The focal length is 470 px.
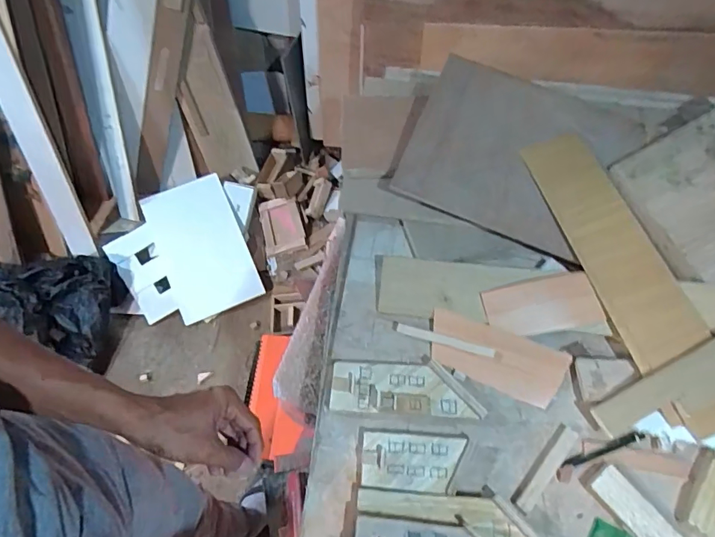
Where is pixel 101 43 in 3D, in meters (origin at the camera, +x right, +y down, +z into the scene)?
(-0.830, -0.729, 1.531)

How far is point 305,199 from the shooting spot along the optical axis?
165.4 centimetres

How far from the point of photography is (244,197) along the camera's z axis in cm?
161.4

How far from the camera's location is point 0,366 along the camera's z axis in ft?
1.247

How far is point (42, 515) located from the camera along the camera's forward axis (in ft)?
1.138

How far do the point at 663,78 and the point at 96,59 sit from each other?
5.644 feet

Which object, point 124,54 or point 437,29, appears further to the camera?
point 124,54

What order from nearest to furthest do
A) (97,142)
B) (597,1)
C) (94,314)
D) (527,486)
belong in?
(527,486), (597,1), (94,314), (97,142)

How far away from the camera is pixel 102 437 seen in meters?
0.556

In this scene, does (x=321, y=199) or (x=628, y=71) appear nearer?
(x=628, y=71)

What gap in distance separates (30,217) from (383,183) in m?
1.379

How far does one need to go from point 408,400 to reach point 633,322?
336 mm

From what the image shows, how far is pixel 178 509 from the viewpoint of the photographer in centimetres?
75.9

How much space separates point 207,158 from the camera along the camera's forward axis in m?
1.696

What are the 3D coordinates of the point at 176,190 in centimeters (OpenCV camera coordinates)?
(-61.6, -26.6, 161.0)

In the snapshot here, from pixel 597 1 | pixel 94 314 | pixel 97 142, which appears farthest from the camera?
pixel 97 142

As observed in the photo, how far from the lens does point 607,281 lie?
68.0 centimetres

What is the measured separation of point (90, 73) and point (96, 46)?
3.47 inches

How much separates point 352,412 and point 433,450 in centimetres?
11.5

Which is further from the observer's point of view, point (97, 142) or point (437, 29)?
point (97, 142)

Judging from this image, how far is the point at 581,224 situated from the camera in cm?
69.6

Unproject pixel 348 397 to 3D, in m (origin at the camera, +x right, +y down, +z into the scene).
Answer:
(-0.011, 0.170, 0.622)

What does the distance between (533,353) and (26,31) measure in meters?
1.787
